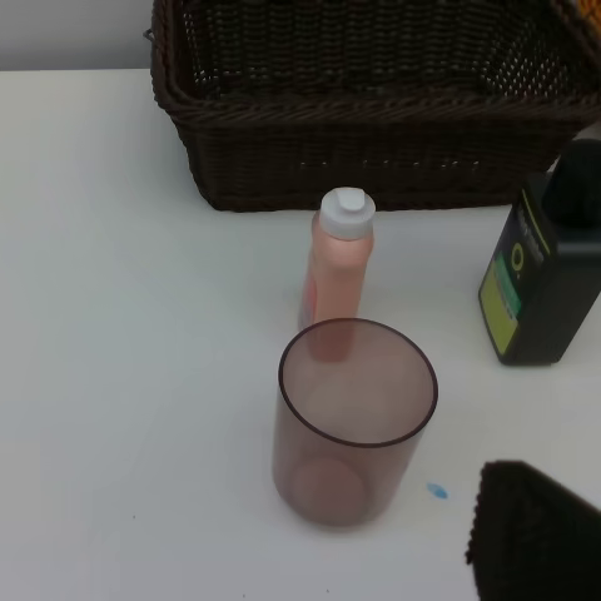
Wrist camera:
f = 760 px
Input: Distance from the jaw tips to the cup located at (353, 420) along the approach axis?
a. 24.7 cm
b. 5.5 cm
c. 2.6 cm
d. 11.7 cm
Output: a
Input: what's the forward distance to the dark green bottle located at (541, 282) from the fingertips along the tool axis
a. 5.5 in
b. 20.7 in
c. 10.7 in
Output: c
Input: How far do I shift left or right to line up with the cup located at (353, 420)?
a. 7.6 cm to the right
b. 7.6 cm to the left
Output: a
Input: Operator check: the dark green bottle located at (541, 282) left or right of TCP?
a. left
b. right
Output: b
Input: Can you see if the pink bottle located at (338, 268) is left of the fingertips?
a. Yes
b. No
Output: b
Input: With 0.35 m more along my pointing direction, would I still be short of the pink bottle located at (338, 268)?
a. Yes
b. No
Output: b
